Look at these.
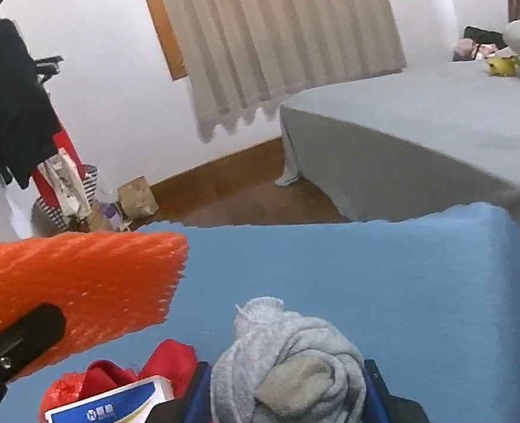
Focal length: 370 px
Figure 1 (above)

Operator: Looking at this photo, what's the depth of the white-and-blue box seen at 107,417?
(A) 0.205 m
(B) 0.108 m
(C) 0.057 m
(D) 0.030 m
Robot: A
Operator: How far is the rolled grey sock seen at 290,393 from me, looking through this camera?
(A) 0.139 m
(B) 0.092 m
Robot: B
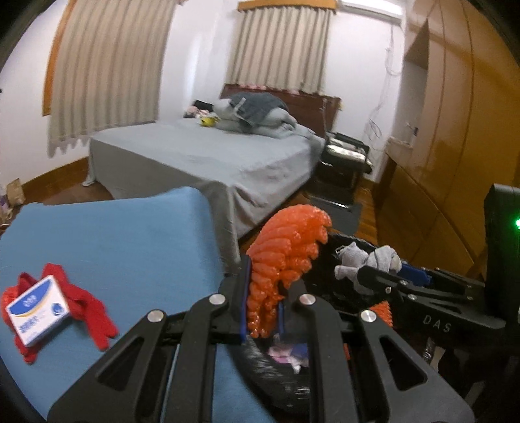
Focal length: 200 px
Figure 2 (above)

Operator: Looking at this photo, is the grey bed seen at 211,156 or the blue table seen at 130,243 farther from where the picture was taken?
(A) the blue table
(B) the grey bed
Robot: B
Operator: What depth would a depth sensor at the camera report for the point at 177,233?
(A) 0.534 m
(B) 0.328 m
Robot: B
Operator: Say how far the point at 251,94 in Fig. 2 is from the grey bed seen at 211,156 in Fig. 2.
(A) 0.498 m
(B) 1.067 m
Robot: B
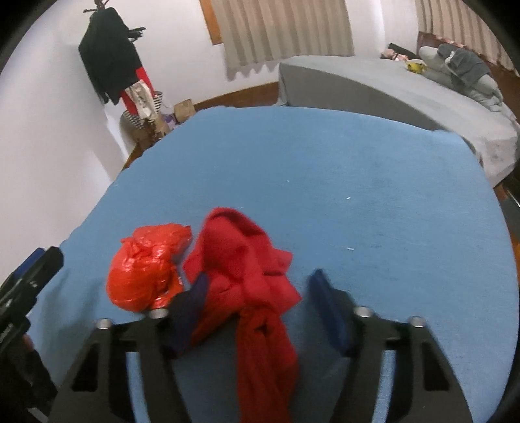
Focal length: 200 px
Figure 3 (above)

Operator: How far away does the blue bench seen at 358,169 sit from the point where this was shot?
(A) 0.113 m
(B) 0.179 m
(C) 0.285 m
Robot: B
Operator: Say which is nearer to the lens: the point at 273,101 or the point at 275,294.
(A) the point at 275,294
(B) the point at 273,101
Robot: A
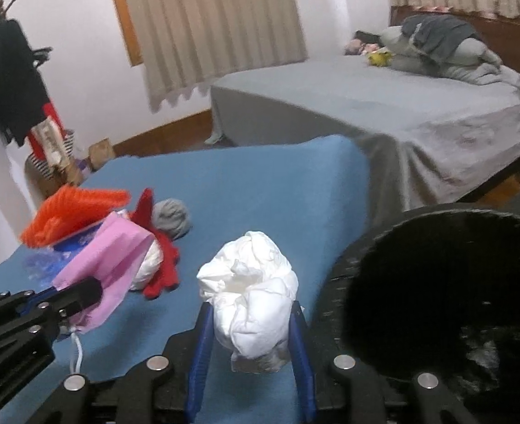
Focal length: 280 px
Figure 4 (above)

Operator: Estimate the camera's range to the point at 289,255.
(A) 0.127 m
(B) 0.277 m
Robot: B
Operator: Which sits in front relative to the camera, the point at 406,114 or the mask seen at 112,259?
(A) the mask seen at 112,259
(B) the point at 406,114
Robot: A
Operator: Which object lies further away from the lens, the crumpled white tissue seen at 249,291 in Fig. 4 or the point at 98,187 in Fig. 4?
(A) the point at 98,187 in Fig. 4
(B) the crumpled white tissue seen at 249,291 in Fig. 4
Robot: A
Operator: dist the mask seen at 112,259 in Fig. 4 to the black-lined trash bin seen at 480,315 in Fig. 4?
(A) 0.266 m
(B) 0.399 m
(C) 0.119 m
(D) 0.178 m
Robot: B
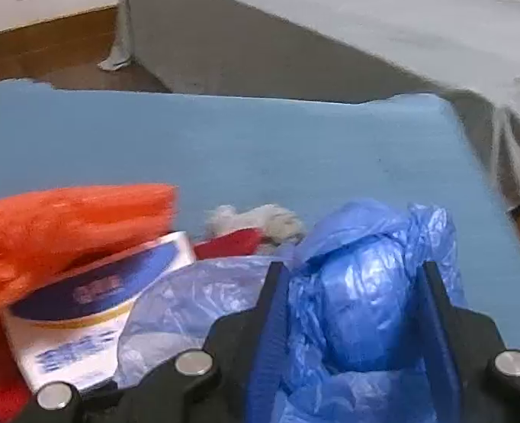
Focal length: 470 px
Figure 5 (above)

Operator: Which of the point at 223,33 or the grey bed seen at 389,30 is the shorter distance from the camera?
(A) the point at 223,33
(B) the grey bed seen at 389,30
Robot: B
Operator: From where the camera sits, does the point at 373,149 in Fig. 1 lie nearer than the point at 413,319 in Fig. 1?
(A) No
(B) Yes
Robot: A
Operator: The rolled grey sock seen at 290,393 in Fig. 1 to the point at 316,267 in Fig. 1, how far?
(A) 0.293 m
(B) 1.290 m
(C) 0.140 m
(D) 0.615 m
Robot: A
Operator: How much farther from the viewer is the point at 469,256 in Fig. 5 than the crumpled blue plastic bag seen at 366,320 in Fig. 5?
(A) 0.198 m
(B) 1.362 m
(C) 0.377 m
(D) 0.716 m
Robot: A
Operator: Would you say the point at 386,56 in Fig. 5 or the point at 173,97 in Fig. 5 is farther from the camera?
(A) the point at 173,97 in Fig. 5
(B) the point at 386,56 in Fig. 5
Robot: B
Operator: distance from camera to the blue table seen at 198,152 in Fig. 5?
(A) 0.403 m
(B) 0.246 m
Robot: A
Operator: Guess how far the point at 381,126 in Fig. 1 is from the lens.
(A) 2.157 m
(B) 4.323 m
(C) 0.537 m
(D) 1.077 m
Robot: D
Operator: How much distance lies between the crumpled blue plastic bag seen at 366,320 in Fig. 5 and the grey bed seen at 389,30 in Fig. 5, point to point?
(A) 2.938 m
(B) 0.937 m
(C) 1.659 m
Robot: B
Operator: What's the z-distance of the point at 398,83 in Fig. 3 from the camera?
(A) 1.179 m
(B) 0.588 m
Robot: B
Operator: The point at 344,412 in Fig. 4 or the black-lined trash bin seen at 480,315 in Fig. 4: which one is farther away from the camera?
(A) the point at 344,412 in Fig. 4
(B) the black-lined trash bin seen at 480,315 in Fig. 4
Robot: B
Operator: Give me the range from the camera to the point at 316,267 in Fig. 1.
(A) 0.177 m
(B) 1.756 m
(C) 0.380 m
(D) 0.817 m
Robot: C
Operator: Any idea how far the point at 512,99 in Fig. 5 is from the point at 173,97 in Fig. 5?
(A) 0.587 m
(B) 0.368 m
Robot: A
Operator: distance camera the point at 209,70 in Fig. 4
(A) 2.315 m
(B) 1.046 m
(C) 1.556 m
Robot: A
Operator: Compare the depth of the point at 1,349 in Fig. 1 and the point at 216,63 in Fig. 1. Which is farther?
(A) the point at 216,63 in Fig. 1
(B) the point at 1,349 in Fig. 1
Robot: A
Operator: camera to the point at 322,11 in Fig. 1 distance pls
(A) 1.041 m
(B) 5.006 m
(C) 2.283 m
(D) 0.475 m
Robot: C
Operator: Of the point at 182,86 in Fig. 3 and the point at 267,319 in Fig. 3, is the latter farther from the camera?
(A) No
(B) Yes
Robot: A
